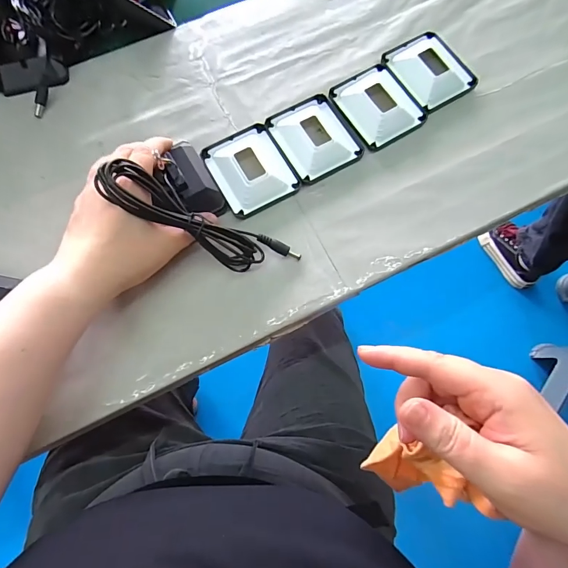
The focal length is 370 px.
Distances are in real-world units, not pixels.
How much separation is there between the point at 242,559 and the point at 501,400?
0.153 m

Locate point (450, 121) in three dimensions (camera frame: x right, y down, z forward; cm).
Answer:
(16.3, -16.0, 36.4)

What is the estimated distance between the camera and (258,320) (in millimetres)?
311

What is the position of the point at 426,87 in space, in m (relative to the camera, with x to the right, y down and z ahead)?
(0.139, -0.191, 0.361)

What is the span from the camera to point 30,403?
24.4 centimetres

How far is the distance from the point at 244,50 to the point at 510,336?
103.6cm

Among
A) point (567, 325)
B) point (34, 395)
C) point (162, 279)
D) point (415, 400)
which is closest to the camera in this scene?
point (415, 400)

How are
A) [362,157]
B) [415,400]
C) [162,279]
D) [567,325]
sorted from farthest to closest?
[567,325]
[362,157]
[162,279]
[415,400]

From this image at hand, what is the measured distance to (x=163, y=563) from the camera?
18.2 centimetres

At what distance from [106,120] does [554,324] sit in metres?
1.231

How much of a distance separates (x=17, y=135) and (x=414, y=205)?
0.385 metres

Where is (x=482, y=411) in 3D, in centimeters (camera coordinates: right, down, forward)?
(10.2, 6.6, 19.1)

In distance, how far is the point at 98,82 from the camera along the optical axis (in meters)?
0.380

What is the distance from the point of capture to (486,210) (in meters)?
0.338

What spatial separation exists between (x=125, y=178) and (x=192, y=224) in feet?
0.189

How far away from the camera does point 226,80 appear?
0.378 m

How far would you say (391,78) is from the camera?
0.368 meters

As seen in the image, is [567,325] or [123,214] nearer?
[123,214]

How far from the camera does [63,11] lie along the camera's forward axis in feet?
1.250

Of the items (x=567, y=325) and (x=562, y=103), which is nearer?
(x=562, y=103)

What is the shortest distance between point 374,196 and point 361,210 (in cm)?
1.9

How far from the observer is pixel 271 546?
19.7 cm

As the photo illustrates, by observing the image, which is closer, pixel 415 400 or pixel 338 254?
pixel 415 400
